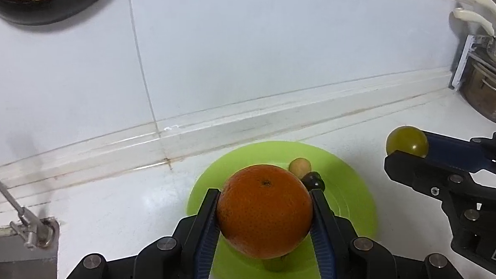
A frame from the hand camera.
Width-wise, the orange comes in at 3.8 cm.
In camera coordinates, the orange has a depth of 9.0 cm.
